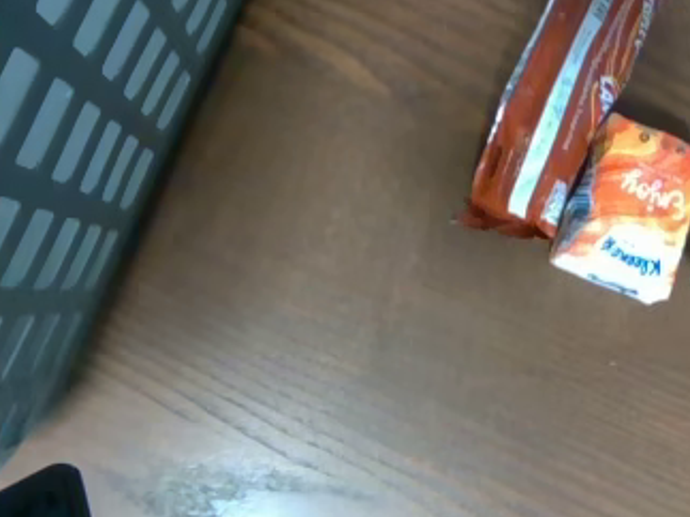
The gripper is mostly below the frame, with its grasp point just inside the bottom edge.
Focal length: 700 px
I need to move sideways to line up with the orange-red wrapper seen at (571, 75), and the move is sixty-nine millimetres to the right.
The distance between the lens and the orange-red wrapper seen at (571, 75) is three hundred twelve millimetres.
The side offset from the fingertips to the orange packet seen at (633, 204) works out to ninety-five millimetres to the right.
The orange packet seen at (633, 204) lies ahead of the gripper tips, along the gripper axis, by two hundred fifteen millimetres.
